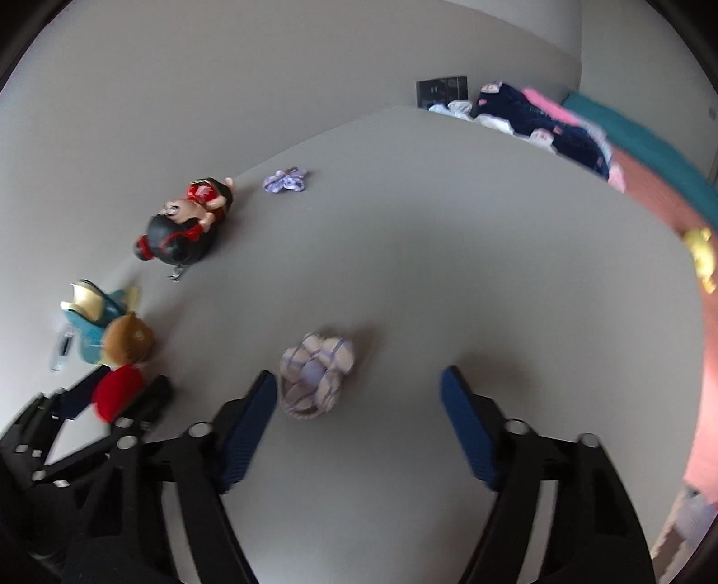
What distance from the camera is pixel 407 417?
113mm

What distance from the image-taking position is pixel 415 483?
0.09 metres

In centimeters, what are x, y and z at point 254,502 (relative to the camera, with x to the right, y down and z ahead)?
(-4.8, 9.6, 9.3)

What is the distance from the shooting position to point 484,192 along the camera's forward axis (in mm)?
203

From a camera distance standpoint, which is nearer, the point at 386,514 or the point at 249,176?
the point at 386,514

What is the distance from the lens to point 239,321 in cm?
15.6

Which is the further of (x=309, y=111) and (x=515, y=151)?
(x=309, y=111)

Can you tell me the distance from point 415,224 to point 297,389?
0.13 metres

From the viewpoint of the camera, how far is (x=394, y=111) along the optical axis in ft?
1.19

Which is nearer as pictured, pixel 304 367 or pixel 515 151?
pixel 304 367

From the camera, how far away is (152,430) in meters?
0.12

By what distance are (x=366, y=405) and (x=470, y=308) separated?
75mm

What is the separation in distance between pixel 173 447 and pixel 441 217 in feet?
0.66

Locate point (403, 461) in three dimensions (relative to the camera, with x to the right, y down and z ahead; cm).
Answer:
(1.9, 7.2, 10.1)

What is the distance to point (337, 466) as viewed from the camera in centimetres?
10.3

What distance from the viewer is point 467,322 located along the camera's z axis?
13.7 centimetres

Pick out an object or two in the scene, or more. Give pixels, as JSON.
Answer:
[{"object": "yellow toy", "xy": [700, 251]}, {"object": "pink cover", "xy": [666, 215]}]

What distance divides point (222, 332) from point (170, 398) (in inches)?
2.12
